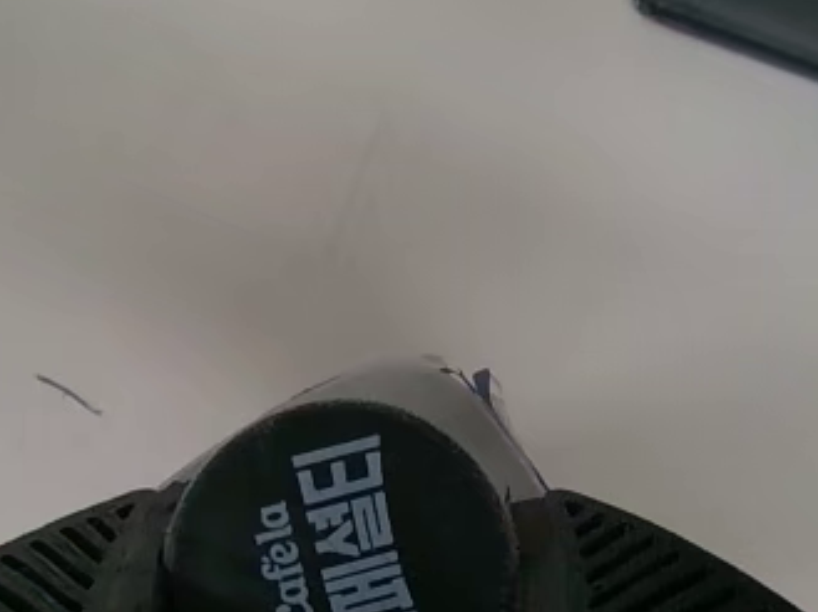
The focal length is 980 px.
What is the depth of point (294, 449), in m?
0.103
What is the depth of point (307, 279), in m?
0.297
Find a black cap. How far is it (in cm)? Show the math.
Pixel: (339, 546)
Opposite edges: (172, 602), (512, 553)
Apparent size = sqrt((512 - 172)**2 + (602 - 553)**2) = 344 px
True size ~ 3.6 cm
Depth = focal length * true size / apparent size = 980 * 3.6 / 344 = 10.3 cm
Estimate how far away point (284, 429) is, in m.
0.103
